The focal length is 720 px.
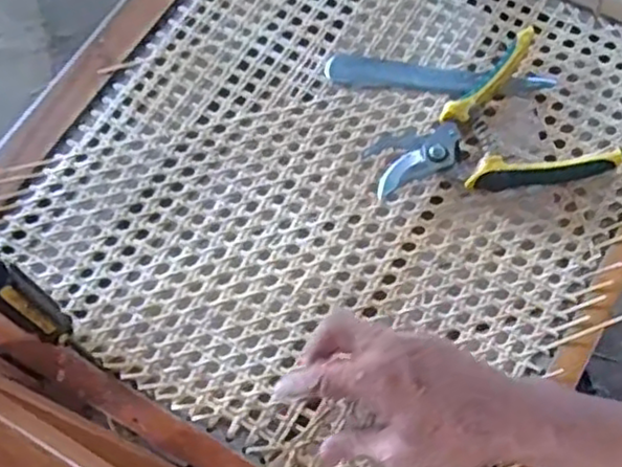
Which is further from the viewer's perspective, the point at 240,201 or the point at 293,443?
the point at 240,201

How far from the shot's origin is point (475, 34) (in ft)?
2.010

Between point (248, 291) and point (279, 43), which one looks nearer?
point (248, 291)

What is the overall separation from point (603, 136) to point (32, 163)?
44.9 centimetres

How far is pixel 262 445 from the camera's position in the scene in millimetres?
494

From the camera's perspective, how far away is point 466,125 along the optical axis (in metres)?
0.567

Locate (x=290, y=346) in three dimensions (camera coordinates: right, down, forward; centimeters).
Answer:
(-1.4, 8.1, 52.0)

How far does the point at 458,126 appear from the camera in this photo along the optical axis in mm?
570

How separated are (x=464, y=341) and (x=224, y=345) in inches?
6.79

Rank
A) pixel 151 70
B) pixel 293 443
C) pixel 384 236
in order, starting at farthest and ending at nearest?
pixel 151 70
pixel 384 236
pixel 293 443

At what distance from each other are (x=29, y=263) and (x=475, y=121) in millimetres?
356

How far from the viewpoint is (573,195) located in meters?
0.546

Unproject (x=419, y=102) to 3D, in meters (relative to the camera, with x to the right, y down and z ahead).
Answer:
(0.089, -0.107, 0.594)

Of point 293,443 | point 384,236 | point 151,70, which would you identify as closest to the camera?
point 293,443

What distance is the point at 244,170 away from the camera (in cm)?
58.3

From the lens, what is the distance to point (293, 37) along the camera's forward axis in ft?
2.073

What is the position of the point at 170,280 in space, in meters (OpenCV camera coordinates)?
(-0.102, 0.035, 0.548)

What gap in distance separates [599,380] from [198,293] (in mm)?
595

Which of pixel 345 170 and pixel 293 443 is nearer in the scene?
pixel 293 443

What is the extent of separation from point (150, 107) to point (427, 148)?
227mm

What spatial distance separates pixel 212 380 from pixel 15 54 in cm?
85.8

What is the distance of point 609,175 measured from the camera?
546mm

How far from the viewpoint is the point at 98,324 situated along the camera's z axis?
1.777 feet
